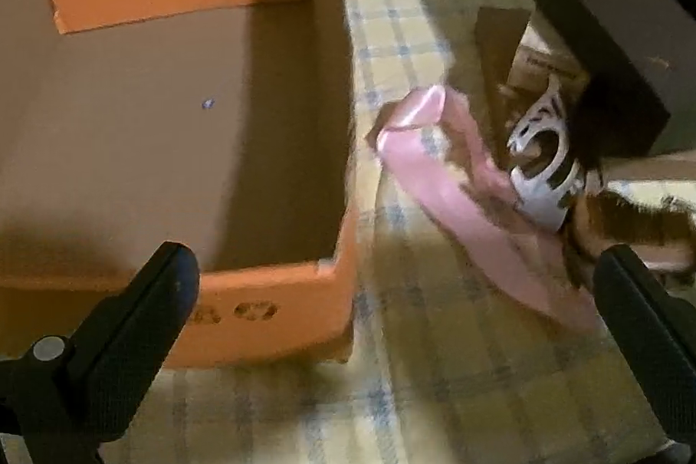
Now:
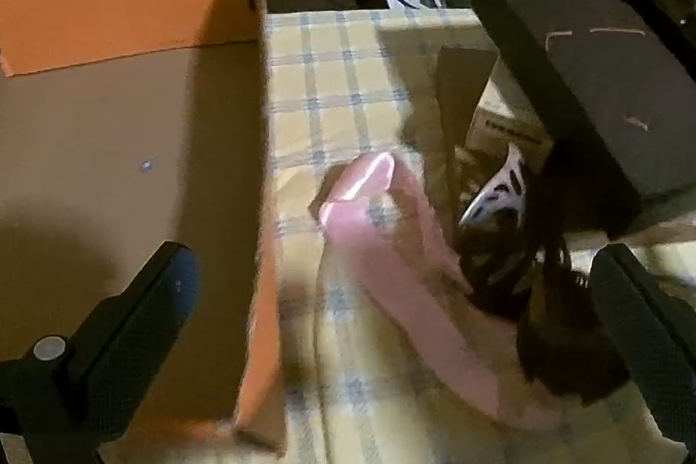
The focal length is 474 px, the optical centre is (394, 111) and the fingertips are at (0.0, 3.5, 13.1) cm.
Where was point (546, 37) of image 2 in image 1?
out of view
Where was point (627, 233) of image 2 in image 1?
[655, 155]
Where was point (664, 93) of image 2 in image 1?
[684, 44]
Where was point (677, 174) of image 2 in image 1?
out of view
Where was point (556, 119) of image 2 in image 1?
[591, 55]
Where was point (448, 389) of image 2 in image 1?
[503, 293]
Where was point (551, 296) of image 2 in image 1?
[593, 212]
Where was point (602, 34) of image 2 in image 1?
out of view
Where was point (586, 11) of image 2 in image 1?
out of view
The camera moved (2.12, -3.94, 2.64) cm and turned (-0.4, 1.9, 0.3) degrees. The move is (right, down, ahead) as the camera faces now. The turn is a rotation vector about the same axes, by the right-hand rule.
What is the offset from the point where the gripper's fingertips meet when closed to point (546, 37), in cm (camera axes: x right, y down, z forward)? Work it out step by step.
Same point in image 1: out of view, so can't triangulate
Depth ≈ 27.0 cm
Right of the camera ≈ 9.0 cm
Down from the camera ≈ -4.4 cm
From the fingertips = (right, down, depth) - fingertips = (9.0, -4.4, 27.0) - (0.0, 3.5, 13.1) = (9.0, -7.9, 13.9) cm
Is that point where the fingertips would close? no
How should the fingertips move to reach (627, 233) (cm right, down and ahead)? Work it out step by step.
Same point in image 1: (655, 155)
Lens distortion: too large to triangulate
Depth ≈ 18.6 cm
Right of the camera ≈ 10.3 cm
Down from the camera ≈ 5.4 cm
From the fingertips = (right, down, depth) - fingertips = (10.3, 5.4, 18.6) - (0.0, 3.5, 13.1) = (10.3, 1.9, 5.5) cm
Is that point where the fingertips would close? no
